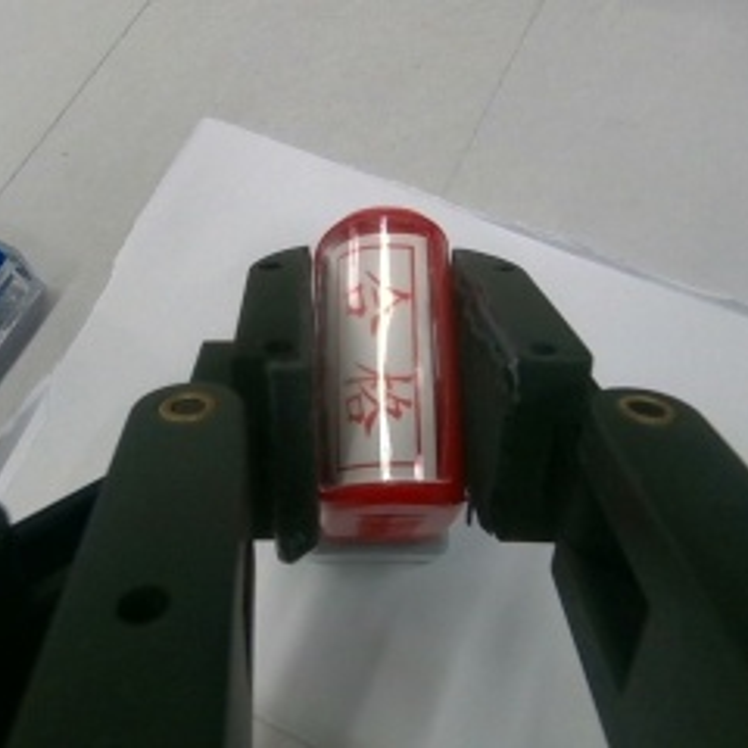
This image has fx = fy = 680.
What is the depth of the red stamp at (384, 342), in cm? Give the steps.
Real size ~ 5.4 cm
Edge pixels: (379, 207), (392, 543)
Apparent size = sqrt((392 - 379)**2 + (543 - 207)**2) = 336 px
Depth = focal length * real size / apparent size = 680 * 5.4 / 336 = 10.9 cm
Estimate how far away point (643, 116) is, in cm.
16.2
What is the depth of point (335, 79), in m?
0.17
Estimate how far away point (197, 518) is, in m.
0.06
